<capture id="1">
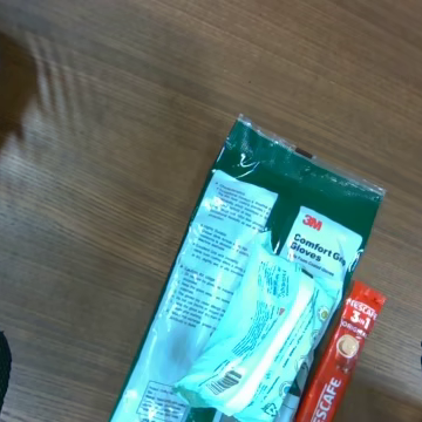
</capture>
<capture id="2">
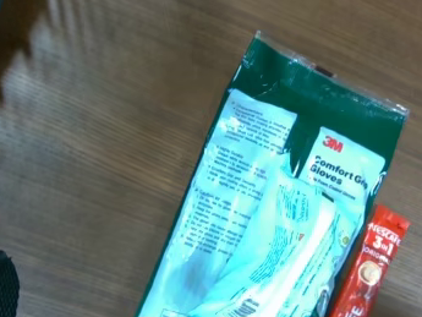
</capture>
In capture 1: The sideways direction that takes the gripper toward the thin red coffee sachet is right.
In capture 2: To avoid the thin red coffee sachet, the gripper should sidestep left.
